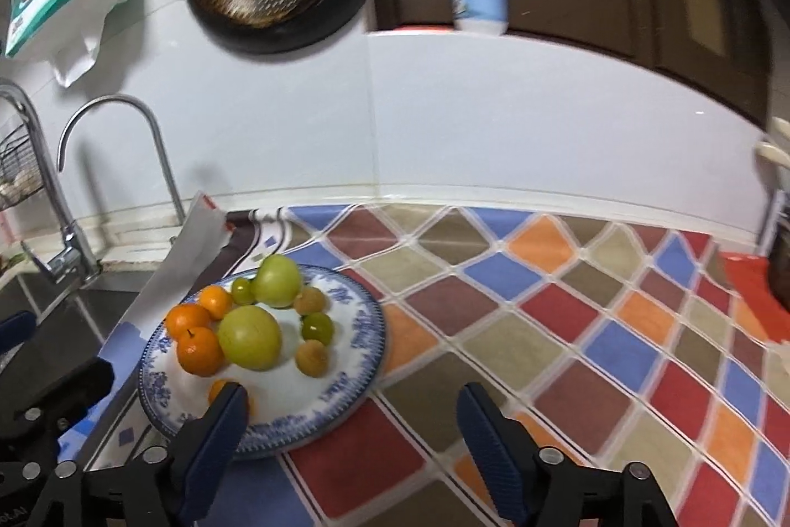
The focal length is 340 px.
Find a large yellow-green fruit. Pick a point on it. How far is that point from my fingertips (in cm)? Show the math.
Where the fingertips would meet: at (355, 386), depth: about 12.9 cm
Large yellow-green fruit: at (251, 339), depth: about 24.1 cm
Ahead = object depth - fingertip depth = 24.1 - 12.9 = 11.2 cm
Right of the fingertips: about -7.5 cm
Down from the fingertips: about -0.2 cm
Distance = sqrt(ahead^2 + right^2 + down^2) = sqrt(11.2^2 + (-7.5)^2 + (-0.2)^2) = 13.5 cm
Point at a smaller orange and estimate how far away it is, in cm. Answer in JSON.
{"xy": [198, 351], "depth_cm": 24.1}
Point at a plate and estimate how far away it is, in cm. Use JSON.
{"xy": [297, 407], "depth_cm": 22.2}
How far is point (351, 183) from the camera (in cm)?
40.6
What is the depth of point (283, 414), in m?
0.218
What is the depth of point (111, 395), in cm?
25.9
